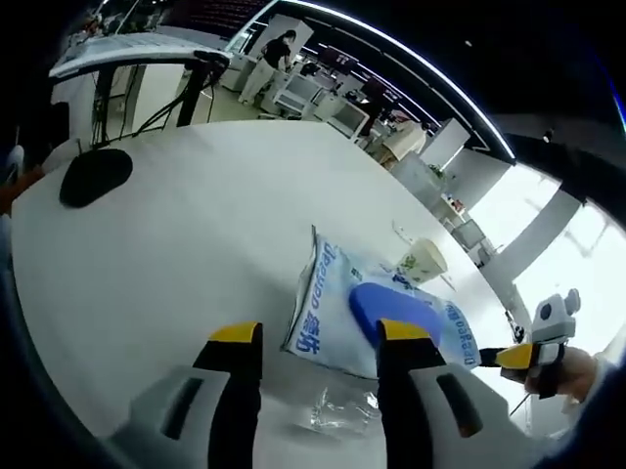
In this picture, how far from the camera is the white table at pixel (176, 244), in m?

0.159 m

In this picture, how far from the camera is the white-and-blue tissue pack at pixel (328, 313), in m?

0.135 m

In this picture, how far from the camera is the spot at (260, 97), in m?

2.889 m

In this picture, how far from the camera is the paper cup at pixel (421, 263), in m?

0.291 m

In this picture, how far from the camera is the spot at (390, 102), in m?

2.694 m

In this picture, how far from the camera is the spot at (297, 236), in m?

0.268 m

